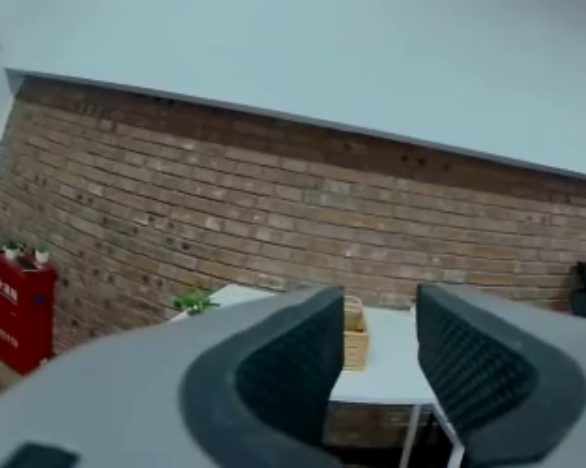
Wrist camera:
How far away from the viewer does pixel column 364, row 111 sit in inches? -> 36.0 inches
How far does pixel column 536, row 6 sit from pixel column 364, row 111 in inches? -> 46.6 inches
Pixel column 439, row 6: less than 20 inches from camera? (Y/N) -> N
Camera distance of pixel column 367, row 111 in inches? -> 36.0 inches
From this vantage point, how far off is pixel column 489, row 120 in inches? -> 33.4 inches
